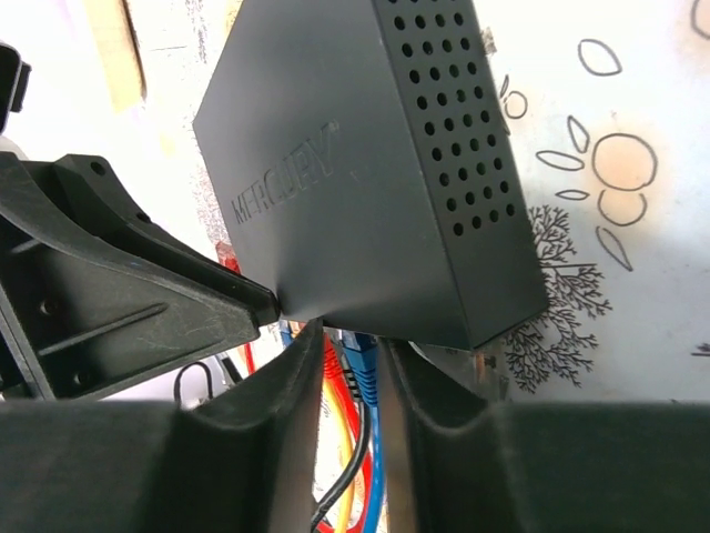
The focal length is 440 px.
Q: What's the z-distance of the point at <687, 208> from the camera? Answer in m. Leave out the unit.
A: 0.07
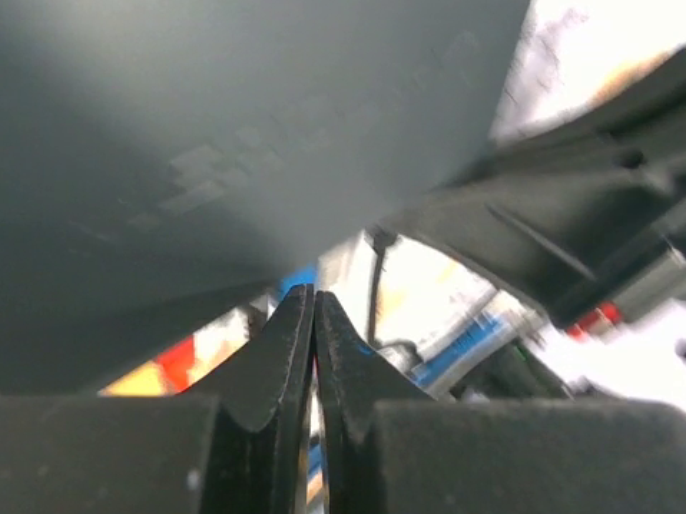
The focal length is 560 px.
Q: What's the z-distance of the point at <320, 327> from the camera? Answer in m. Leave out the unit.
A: 0.11
